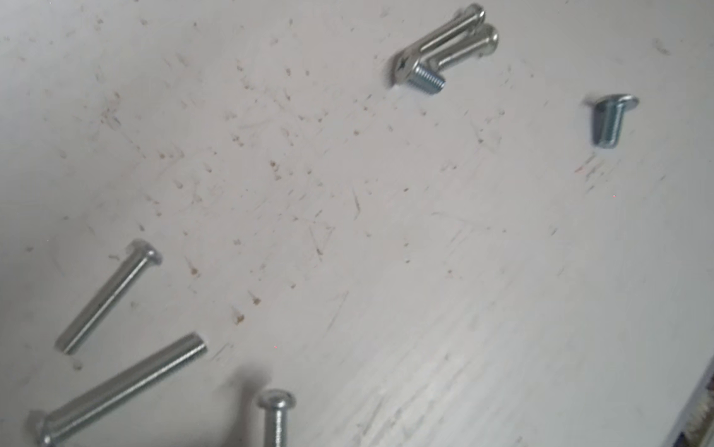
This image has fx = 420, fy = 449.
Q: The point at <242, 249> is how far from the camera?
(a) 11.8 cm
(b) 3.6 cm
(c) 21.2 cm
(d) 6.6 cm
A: (a) 11.8 cm
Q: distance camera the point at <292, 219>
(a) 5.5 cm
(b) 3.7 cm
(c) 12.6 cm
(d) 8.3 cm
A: (c) 12.6 cm
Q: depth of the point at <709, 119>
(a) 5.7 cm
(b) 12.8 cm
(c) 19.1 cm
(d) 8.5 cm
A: (c) 19.1 cm
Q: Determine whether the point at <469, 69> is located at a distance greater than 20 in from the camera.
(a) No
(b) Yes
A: (a) No
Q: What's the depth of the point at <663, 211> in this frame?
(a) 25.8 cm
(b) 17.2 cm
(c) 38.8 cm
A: (b) 17.2 cm
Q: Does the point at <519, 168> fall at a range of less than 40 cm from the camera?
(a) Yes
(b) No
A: (a) Yes
